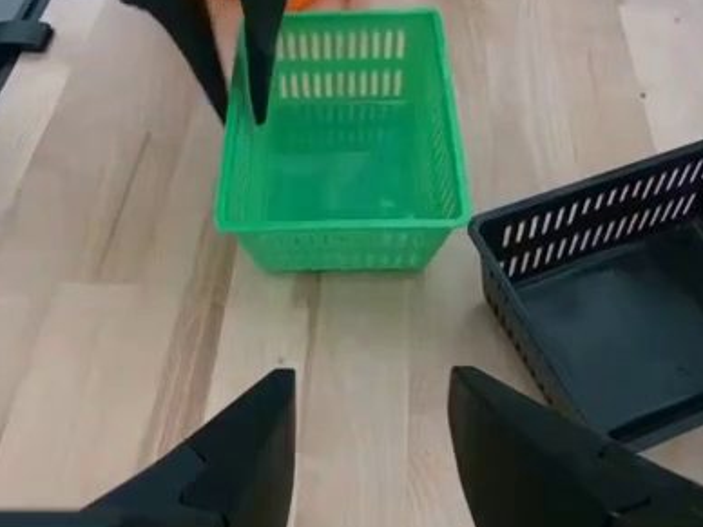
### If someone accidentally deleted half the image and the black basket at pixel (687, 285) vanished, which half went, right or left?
right

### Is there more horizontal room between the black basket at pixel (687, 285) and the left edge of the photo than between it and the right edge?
yes

